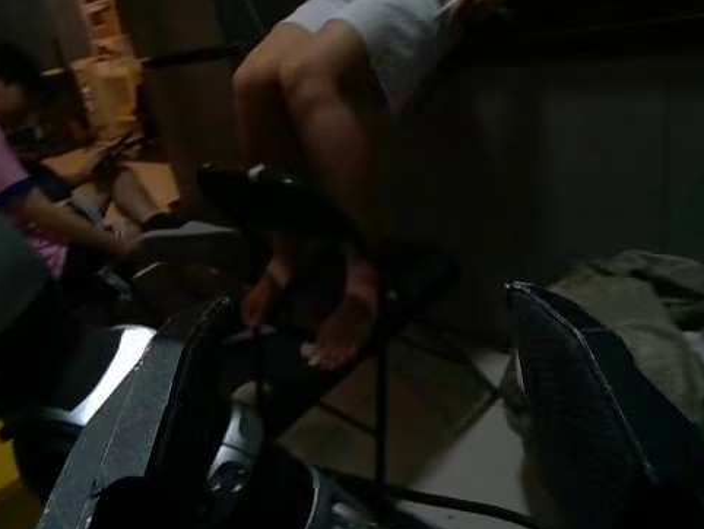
**is point <685, 393> more distant from the lens than point <510, 411>**
no

**camera to point <693, 272> distance pls**
991 mm

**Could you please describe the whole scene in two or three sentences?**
This is a dim, slightly blurry indoor view framed by two dark gripper jaws. In the middle, the bare legs of someone in pale shorts rest with their feet on a dark surface, while another person in a pink top sits at the left. A crumpled greenish-grey cloth or bag lies at the right, on or near a pale tiled floor.

**What is the depth value of the seated person located at <364, 43>?**
956 mm

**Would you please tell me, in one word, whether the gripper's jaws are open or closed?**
Open

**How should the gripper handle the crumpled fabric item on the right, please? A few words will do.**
Pinch a loose fold and lift slowly.

**As seen in the photo, which lies farther from the camera: point <371, 95> or point <187, 319>?**
point <371, 95>

